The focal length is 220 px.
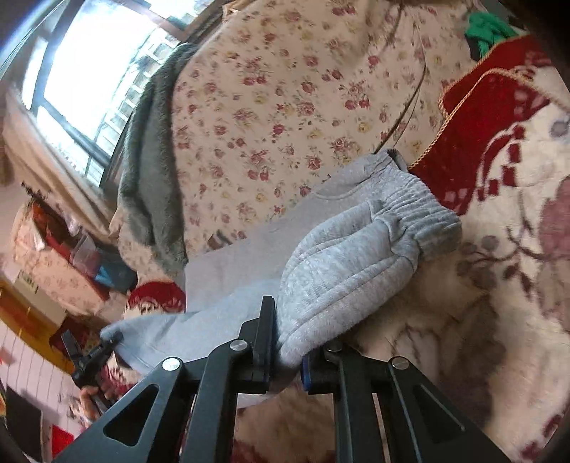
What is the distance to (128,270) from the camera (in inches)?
41.96

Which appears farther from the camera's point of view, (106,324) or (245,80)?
(106,324)

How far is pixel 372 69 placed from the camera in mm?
293

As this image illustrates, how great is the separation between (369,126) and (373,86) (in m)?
0.088

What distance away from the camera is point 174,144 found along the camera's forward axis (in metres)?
0.499

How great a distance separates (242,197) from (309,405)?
1.409ft

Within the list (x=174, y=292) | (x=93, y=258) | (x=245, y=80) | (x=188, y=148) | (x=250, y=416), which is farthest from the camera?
(x=93, y=258)

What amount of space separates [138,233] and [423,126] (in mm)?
855

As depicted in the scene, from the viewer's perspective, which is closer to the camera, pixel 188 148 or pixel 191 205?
pixel 188 148

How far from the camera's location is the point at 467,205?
8.70 inches

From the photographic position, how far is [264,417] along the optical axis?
8.51 inches

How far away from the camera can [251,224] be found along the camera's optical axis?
0.500 meters

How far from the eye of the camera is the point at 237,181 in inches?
18.92

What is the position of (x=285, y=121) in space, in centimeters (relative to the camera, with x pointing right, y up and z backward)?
(0.9, 25.2, -39.5)

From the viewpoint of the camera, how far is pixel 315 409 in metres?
0.188

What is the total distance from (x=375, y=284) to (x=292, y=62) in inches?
18.00

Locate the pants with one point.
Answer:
(341, 263)

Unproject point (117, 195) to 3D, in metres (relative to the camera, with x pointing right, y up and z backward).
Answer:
(-0.978, 0.299, -1.007)
